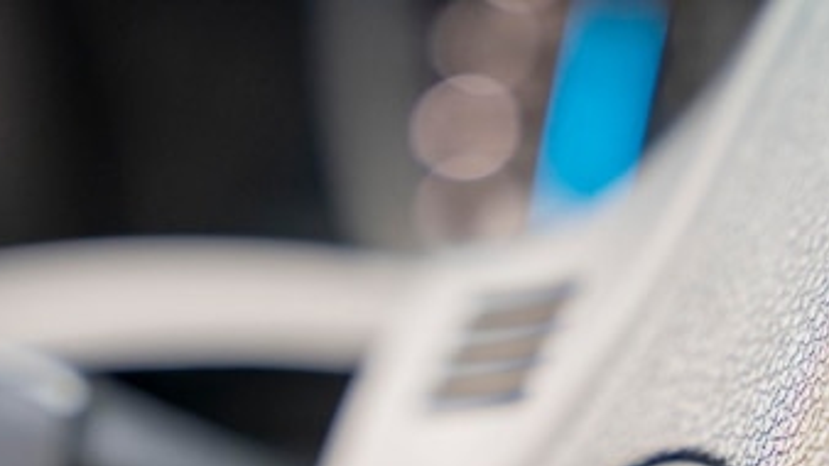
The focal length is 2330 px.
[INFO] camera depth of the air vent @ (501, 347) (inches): 16.8
